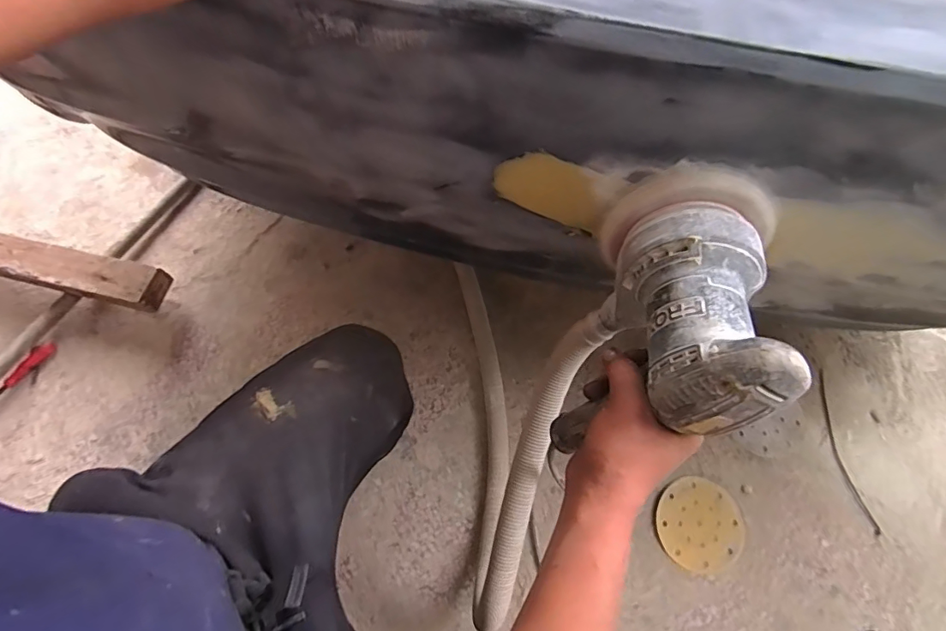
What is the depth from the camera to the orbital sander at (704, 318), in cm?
39.5
